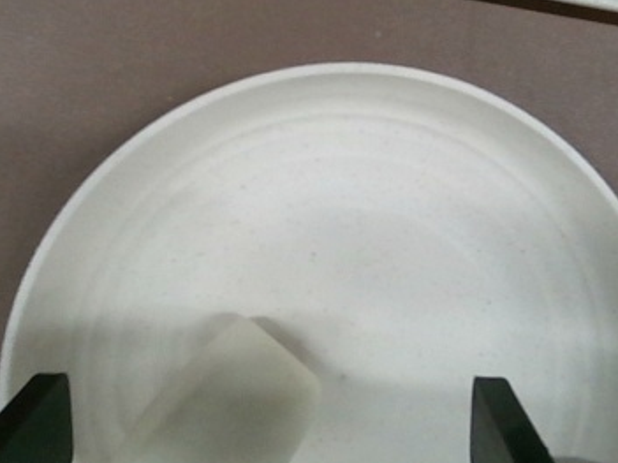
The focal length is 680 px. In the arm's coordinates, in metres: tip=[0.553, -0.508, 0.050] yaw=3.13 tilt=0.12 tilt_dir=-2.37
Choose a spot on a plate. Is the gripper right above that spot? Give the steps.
Plate: at (411, 231)
Where the gripper would land: (268, 369)
Gap right in the picture ≈ 0.046 m
Gap up in the picture ≈ 0.038 m
Picture right, in the arm's axes = (cos(yaw), sin(yaw)) = (cos(3.13), sin(3.13)) = (-1.000, 0.012)
Picture up, in the arm's axes = (-sin(yaw), cos(yaw)) = (-0.012, -1.000)
Move = gap right · picture right + gap up · picture up = 0.046 · (-1.000, 0.012) + 0.038 · (-0.012, -1.000) = (-0.046, -0.037) m
Goal = tip + move = (0.553, -0.508) + (-0.046, -0.037) = (0.507, -0.545) m
Distance to move = √((-0.046)² + (-0.037)²) = 0.059 m
Lined up (within 0.02 m)? 0.059 ≥ 0.02, so no
